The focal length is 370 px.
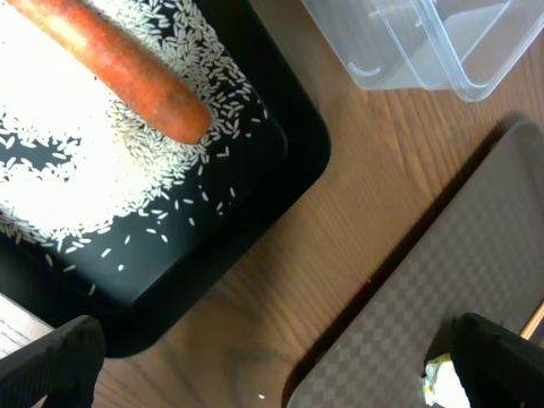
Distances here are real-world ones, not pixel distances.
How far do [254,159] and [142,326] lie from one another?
0.421 feet

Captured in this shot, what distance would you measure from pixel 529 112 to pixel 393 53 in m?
0.276

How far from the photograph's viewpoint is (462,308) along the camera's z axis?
0.404 meters

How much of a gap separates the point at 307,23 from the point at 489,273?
347mm

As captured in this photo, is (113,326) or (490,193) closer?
(113,326)

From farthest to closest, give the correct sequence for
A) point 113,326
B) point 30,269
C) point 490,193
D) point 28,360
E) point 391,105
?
point 490,193, point 391,105, point 113,326, point 30,269, point 28,360

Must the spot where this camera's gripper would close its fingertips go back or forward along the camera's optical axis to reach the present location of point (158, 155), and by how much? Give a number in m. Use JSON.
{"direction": "forward", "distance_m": 0.131}

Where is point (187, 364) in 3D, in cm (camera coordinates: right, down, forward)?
(-6.1, 11.5, 26.4)

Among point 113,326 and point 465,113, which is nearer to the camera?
point 113,326

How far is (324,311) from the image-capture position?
1.033ft

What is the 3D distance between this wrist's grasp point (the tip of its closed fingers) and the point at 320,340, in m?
0.243

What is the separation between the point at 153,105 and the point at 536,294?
1.752ft

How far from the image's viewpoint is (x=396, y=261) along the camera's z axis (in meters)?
0.346

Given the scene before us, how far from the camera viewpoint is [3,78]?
185mm

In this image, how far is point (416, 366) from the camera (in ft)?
1.258

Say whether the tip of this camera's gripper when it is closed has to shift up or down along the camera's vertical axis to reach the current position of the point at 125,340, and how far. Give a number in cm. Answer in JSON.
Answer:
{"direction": "down", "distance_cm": 4.3}

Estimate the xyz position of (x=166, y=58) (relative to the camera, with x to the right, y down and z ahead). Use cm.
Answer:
(-6.3, -8.7, 21.9)

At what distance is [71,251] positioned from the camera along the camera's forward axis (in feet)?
0.703

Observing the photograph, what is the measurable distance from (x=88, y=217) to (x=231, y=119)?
0.106m

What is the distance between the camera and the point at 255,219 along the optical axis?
24.1 cm

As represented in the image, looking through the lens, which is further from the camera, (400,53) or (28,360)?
(400,53)

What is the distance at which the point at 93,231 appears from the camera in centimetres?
21.8

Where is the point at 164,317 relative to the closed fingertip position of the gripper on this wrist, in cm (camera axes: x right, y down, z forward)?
(-6.3, 3.2, 11.8)

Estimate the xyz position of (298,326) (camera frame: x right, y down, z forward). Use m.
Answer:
(0.022, 0.102, 0.305)

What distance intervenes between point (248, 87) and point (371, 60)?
86 mm

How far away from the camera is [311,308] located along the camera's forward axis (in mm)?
308

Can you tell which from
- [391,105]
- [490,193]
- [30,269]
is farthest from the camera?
[490,193]
